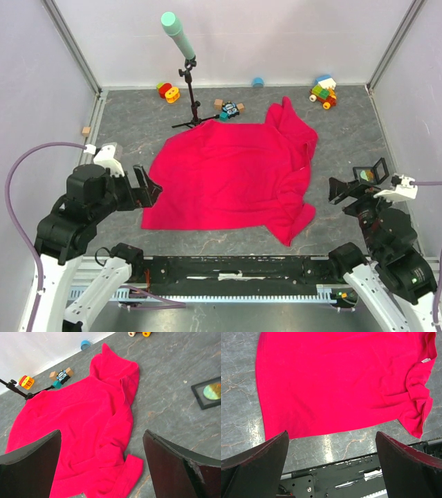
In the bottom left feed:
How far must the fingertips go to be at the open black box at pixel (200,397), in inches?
My estimate: 12.4 inches.
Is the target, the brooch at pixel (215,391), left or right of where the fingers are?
Right, no doubt.
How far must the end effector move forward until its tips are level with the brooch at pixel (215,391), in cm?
The brooch at pixel (215,391) is 17.3 centimeters ahead.
